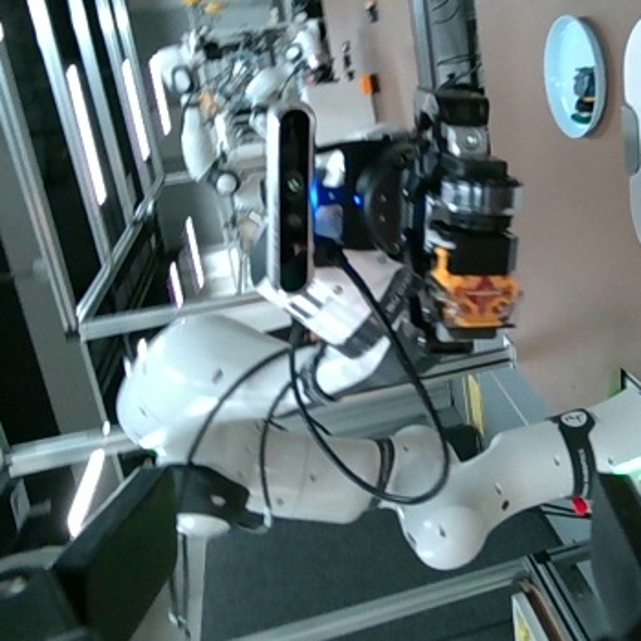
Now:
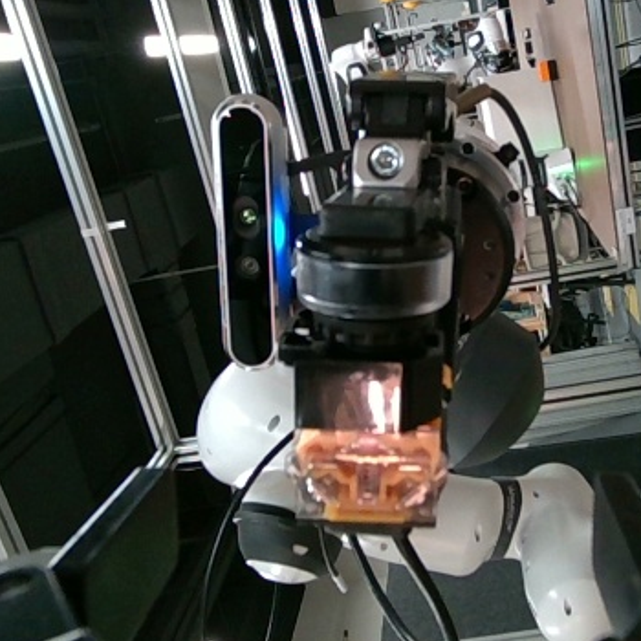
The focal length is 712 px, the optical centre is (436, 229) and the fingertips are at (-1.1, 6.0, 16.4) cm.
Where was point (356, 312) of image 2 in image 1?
[477, 211]
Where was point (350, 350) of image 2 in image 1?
[469, 234]
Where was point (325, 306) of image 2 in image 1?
[463, 210]
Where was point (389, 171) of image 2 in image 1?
[473, 145]
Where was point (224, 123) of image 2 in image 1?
[283, 121]
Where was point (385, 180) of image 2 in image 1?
[472, 150]
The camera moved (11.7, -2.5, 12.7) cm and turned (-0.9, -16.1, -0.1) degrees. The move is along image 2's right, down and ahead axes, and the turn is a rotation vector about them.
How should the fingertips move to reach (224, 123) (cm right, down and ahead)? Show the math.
Match in image 1: (283, 121)
Lens distortion: small
With the camera's turn undone = (283, 121) rotated by (0.9, 16.1, 0.1) degrees = (486, 112)
Parallax in x = 486 − 224 = 262 px
Pixels from centre = 486 − 436 = 50 px
Depth = (focal length × move right − pixels from centre × move ahead) / parallax = (712 × 11.7 − 50 × 12.7) / 262 = (8330.4 − 635) / 262 = 7695.4 / 262 = 29.4 cm
Right of the camera = (x − centre x) × depth / focal length = (224 − 436) × 29.4 / 712 = -8.8 cm
Down from the camera = (y − centre y) × depth / focal length = (123 − 229) × 29.4 / 712 = -4.4 cm
From the fingertips = (right, down, depth) − fingertips = (-8.8, -4.4, 29.4) − (-1.1, 6.0, 16.4) = (-7.7, -10.4, 13.0) cm
Is that point where the fingertips would close? no
